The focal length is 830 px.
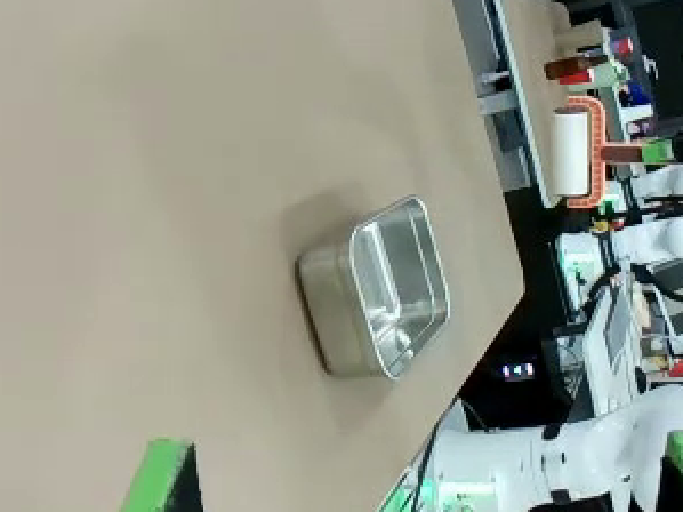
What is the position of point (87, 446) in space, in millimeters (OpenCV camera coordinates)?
(-135, 101, 420)

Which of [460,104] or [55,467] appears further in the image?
[460,104]

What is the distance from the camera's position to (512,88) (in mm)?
2106

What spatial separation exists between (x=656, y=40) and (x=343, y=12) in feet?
13.55

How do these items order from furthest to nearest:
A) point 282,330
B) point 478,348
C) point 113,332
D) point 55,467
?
point 478,348
point 282,330
point 113,332
point 55,467

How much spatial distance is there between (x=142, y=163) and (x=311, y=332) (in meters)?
0.21

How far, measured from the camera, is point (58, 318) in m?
0.42

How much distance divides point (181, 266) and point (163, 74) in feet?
0.42

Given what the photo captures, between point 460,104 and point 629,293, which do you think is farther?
point 629,293

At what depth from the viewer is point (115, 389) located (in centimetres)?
44.8

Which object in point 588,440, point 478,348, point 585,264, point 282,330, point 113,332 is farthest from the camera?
point 585,264

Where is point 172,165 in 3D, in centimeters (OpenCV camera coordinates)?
(-11.0, -5.8, 53.1)

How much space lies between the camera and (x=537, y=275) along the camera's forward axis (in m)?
2.15

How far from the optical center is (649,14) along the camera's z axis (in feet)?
14.40

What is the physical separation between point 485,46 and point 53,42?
6.397 ft

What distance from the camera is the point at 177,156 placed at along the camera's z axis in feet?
1.77

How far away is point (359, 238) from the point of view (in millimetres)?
701

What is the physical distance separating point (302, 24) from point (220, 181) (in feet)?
0.76

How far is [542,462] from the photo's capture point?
109.0cm

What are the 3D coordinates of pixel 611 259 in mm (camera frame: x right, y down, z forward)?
(719, 12, 2142)

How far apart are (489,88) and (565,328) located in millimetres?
695

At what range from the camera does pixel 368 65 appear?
85.7 centimetres

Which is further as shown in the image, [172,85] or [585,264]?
[585,264]
